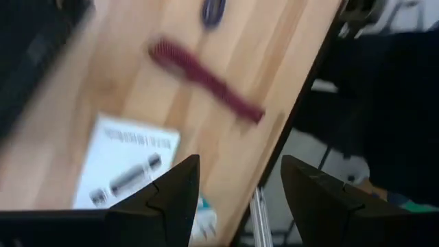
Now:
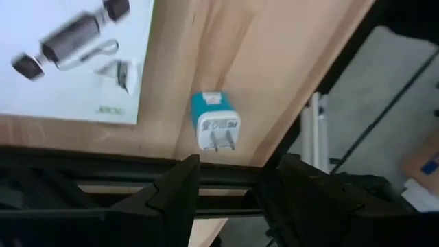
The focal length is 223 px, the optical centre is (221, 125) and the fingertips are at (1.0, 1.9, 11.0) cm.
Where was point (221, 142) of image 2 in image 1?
[207, 231]
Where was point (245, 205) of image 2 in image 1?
out of view
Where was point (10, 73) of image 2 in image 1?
[87, 201]
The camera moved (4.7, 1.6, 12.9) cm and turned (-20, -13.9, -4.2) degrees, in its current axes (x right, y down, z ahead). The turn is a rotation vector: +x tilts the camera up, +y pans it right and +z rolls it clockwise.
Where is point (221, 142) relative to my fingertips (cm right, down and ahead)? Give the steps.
In image 1: (207, 231)
Lens distortion: small
With the camera's turn undone = (207, 231) rotated by (20, 13.9, 4.2) degrees = (256, 147)
Disparity in x = 256 − 221 = 35 px
Pixels from centre = 256 − 221 = 35 px
Depth = (focal length × move right − pixels from centre × move ahead) ÷ disparity = (223 × 4.7 − 35 × 12.9) ÷ 35 = (1048.1 − 451.5) ÷ 35 = 596.6 ÷ 35 = 17.0 cm
Right of the camera = (x − centre x) × depth ÷ focal length = (221 − 221) × 17.0 ÷ 223 = 0.0 cm
Down from the camera = (y − centre y) × depth ÷ focal length = (142 − 125) × 17.0 ÷ 223 = 1.3 cm
Offset = (right, down, depth) − fingertips = (0.0, 1.3, 17.0) − (1.0, 1.9, 11.0) = (-1.0, -0.6, 6.0) cm
Between the fingers? no
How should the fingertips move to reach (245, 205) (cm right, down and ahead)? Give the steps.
In image 1: out of view, so can't triangulate
Depth ≈ 28.0 cm
Right of the camera = (x − centre x) × depth ÷ focal length = (245 − 221) × 28.0 ÷ 223 = 3.0 cm
Down from the camera = (y − centre y) × depth ÷ focal length = (205 − 125) × 28.0 ÷ 223 = 10.0 cm
Offset = (right, down, depth) − fingertips = (3.0, 10.0, 28.0) − (1.0, 1.9, 11.0) = (2.0, 8.1, 17.0) cm
Between the fingers? no
